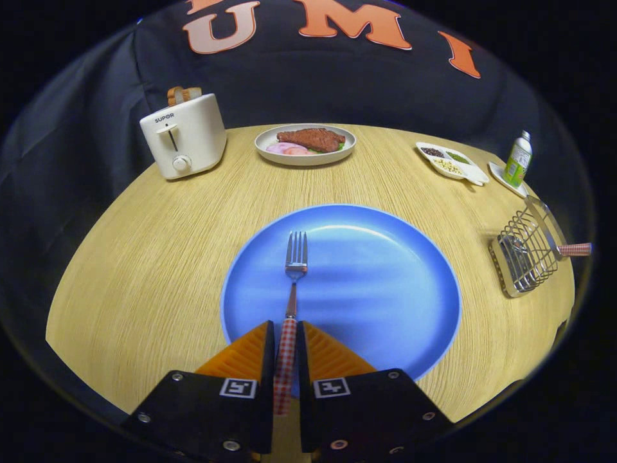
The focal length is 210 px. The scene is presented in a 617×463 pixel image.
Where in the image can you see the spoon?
(573,249)

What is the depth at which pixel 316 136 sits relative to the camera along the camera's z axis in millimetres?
382

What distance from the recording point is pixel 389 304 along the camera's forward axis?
16.5 centimetres

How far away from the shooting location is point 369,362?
0.126 meters

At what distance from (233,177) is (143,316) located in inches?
11.04

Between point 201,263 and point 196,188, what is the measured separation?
180 mm

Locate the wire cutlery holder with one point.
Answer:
[522,257]

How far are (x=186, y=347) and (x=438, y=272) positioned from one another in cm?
24.1

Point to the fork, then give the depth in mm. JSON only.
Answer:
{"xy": [295, 257], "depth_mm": 200}

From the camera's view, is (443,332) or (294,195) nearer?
(443,332)

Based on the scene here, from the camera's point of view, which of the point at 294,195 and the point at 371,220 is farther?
the point at 294,195

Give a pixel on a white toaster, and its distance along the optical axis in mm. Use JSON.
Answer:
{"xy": [184, 135], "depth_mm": 267}

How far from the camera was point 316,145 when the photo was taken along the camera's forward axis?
14.46 inches

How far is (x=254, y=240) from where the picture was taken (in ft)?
0.629

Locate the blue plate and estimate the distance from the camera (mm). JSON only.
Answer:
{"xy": [384, 283], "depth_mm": 180}

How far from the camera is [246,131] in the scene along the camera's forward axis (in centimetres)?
52.3

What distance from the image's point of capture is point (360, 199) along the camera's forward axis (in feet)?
0.915

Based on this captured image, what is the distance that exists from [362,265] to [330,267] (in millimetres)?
31

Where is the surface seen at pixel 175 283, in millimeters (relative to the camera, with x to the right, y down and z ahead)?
(-139, 62, 184)

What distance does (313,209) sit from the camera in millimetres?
224

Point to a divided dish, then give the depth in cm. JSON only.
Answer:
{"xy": [451, 162], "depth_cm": 34.2}

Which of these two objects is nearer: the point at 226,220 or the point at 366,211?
the point at 366,211

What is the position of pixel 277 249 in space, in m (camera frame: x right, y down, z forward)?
(-0.030, 0.021, 0.207)
